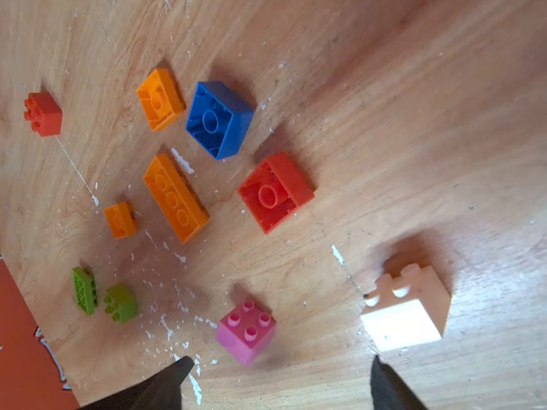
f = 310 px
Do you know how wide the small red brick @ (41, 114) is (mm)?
43 millimeters

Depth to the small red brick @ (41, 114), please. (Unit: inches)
13.0 inches

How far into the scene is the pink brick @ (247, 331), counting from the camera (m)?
0.225 meters

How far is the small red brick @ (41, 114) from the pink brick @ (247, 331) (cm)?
31.1 centimeters

